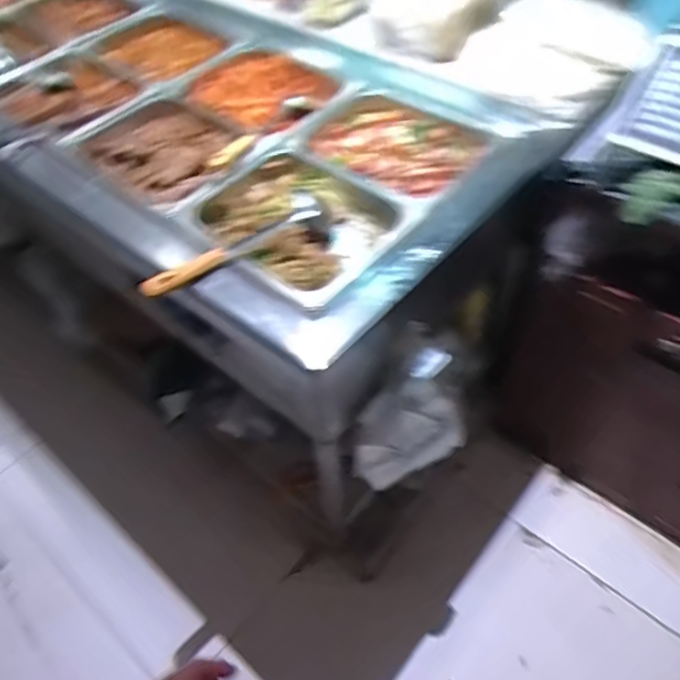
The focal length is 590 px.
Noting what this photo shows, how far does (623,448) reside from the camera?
4.152 ft

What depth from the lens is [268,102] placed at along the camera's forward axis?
1.125 metres

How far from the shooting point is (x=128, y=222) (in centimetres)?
100.2

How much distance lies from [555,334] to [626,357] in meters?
0.138

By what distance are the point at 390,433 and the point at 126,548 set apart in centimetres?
86.9

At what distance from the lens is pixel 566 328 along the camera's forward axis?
1144 mm

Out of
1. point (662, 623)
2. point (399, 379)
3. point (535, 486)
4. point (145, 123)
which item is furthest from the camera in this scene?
point (535, 486)

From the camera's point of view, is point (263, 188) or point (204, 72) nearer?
point (263, 188)

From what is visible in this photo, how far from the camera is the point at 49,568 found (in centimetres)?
140.0

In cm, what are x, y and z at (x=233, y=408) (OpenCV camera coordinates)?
(-24.3, 15.5, 134.1)

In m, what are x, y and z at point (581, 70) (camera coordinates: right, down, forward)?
(0.454, -0.507, 1.109)

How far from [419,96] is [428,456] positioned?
0.715m

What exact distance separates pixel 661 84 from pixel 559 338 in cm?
46.9

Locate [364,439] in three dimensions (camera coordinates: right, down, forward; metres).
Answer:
(0.041, 0.168, 0.996)

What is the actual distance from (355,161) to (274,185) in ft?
0.491

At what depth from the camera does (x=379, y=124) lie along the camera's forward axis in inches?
44.51

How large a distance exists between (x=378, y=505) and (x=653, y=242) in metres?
0.827

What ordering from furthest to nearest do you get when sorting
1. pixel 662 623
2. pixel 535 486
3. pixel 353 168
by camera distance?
pixel 535 486 → pixel 662 623 → pixel 353 168

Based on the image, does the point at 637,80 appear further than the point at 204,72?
No

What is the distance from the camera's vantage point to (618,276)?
1067 mm

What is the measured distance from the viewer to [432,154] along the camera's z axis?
1.060m

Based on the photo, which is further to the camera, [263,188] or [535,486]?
[535,486]

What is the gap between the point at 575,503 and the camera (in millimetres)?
1426
